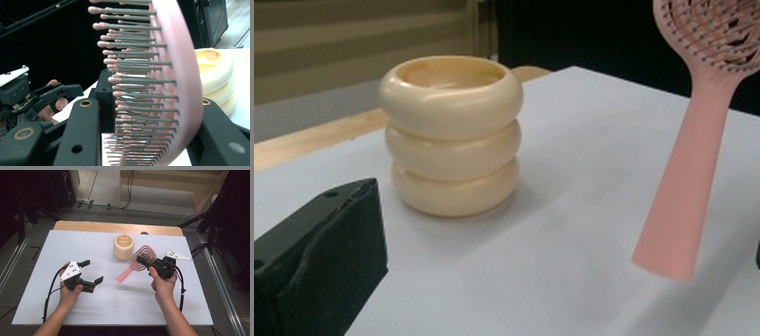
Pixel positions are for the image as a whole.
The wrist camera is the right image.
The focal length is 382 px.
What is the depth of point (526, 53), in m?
1.308
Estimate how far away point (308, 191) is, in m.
0.310
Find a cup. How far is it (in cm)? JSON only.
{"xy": [450, 133], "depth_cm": 24.9}
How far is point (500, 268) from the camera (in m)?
0.250
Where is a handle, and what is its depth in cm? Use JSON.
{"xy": [685, 186], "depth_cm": 18.9}
